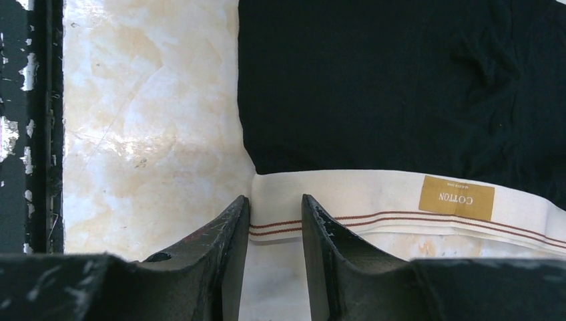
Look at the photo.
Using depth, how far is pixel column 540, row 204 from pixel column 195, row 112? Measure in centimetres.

25.9 centimetres

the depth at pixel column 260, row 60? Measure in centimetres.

15.5 centimetres

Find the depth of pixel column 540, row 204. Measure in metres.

0.218 metres

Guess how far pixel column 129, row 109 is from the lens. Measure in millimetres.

134 millimetres

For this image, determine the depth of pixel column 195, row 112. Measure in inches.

5.7 inches

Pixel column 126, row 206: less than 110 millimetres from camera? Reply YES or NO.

NO

